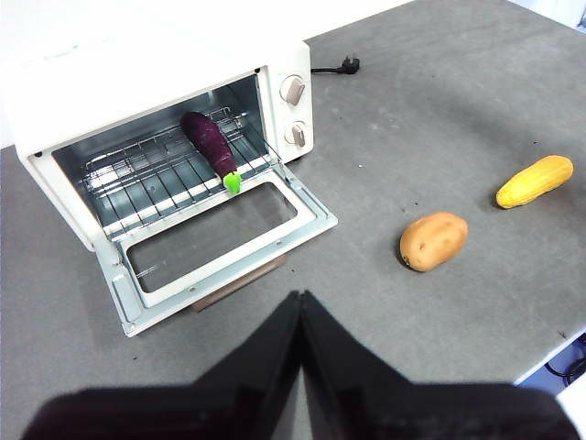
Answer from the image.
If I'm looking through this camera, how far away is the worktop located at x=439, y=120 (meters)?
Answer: 0.742m
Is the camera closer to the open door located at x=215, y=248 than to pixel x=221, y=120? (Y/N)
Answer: Y
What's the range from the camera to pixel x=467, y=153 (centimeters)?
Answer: 68.3cm
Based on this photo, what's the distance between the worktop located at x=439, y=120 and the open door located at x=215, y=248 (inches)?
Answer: 17.8in
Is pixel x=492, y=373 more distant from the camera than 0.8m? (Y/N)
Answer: N
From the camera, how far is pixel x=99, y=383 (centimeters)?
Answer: 47.9cm
